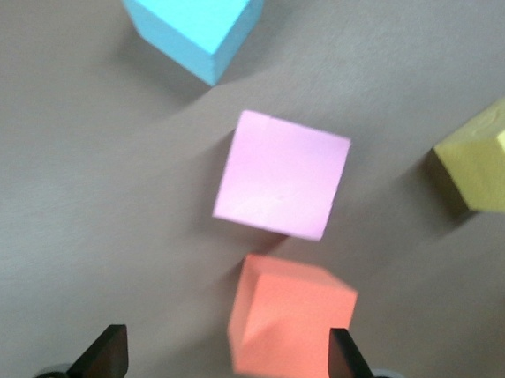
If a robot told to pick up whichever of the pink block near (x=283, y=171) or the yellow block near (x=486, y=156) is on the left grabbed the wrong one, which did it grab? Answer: the yellow block
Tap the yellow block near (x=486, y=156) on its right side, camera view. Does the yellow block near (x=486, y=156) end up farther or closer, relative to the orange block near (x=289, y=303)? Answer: closer
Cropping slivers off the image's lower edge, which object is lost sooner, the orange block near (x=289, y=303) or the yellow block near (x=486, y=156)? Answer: the orange block
